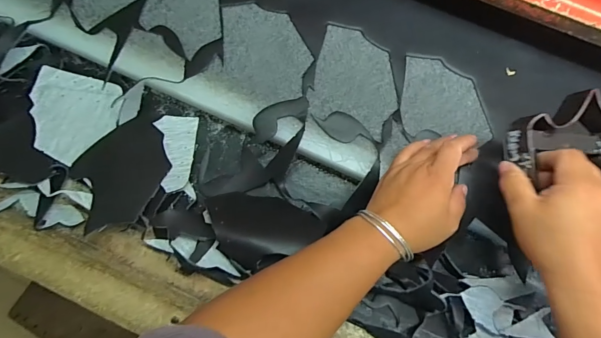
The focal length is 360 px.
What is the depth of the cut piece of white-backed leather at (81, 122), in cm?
43.4
